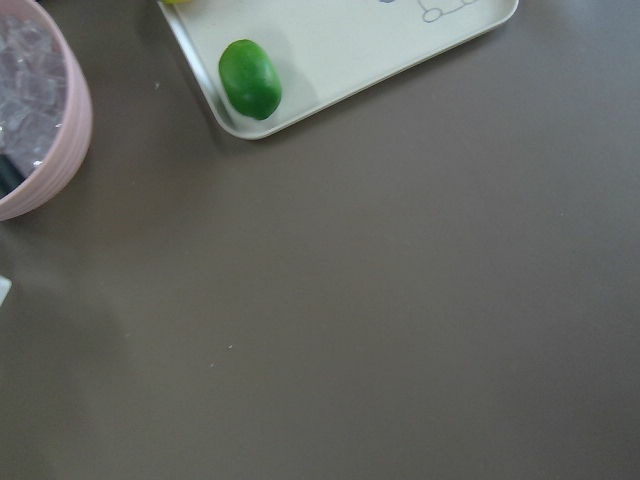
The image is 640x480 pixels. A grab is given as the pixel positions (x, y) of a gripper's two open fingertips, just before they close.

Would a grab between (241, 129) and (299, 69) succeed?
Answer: No

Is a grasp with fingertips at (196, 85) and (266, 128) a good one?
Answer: No

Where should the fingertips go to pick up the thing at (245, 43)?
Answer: [[214, 97], [288, 71]]

